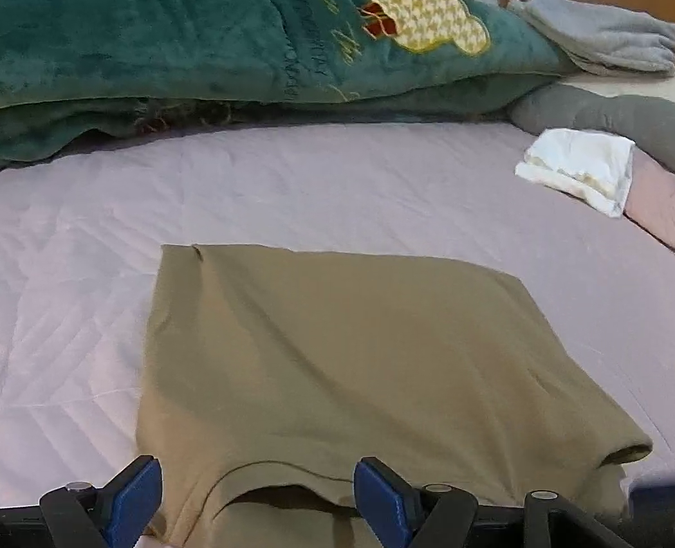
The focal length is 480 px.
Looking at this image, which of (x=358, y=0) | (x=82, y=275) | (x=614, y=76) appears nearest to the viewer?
(x=82, y=275)

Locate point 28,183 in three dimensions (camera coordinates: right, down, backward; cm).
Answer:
(-38.3, -13.1, -51.7)

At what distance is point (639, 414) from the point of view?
11.09 inches

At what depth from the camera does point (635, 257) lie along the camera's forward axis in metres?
0.514

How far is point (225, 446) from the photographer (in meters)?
0.166

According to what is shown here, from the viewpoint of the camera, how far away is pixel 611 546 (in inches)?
2.61

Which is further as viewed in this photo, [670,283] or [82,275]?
[670,283]

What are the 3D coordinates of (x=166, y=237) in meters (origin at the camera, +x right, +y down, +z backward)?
(-0.151, -0.036, -0.415)

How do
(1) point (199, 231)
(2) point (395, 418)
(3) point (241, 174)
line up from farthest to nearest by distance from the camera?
(3) point (241, 174) → (1) point (199, 231) → (2) point (395, 418)

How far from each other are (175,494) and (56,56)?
577mm

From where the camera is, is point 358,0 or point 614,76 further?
point 614,76

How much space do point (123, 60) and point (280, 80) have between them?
23.9 cm

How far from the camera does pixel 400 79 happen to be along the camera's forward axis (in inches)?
31.17

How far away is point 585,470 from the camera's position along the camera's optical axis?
0.172 meters

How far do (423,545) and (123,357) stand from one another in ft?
0.810

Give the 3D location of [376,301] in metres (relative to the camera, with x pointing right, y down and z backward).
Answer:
(0.020, 0.014, -0.248)

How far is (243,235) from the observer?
0.431m

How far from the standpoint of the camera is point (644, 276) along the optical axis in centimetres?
47.2

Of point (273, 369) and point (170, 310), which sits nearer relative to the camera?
point (273, 369)

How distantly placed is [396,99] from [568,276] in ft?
1.711

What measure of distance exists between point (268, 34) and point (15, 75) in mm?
366

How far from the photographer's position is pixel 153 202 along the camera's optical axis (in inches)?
18.92

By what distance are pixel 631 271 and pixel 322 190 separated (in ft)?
1.205
